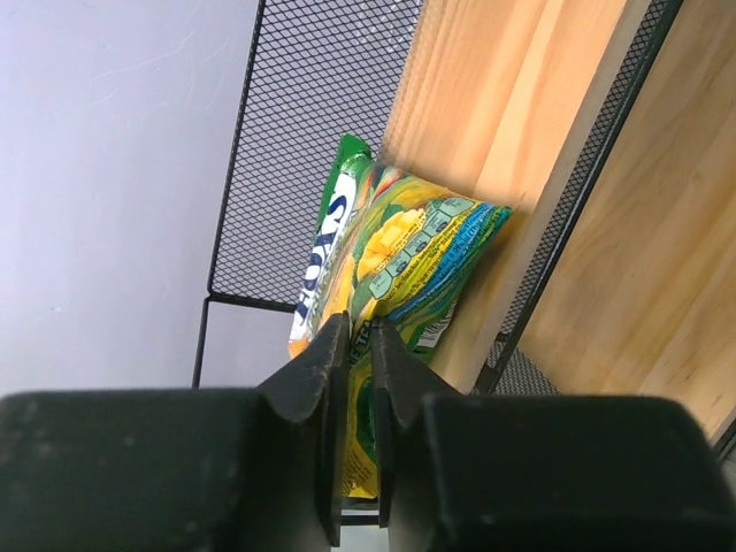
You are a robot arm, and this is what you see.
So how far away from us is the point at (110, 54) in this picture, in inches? about 20.5 in
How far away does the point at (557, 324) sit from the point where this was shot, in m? about 0.312 m
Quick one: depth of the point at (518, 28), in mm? about 154 mm
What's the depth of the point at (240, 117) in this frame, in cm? about 24.1 cm
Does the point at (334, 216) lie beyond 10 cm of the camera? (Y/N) Y
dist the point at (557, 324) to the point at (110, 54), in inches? about 22.2 in
